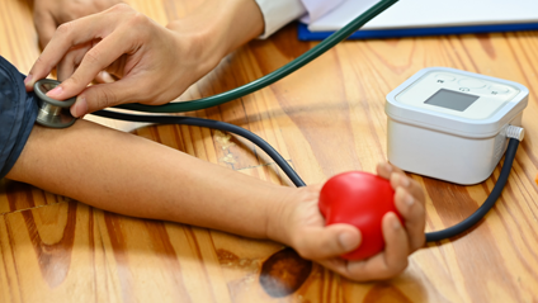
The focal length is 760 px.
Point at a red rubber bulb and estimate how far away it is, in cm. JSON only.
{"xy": [358, 208], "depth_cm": 55.0}
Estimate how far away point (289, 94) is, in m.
0.809
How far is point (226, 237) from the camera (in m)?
0.648
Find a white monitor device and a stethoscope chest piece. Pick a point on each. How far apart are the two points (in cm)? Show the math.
White monitor device: pixel (452, 123), depth ≈ 63.4 cm
Stethoscope chest piece: pixel (52, 107), depth ≈ 67.6 cm
Difference across the image ≈ 34.3 cm
Depth difference = 67.6 − 63.4 = 4.2 cm
Straight-line distance = √(difference across the image² + depth difference²) = √(34.3² + 4.2²) = 34.6 cm
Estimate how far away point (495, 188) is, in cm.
64.7
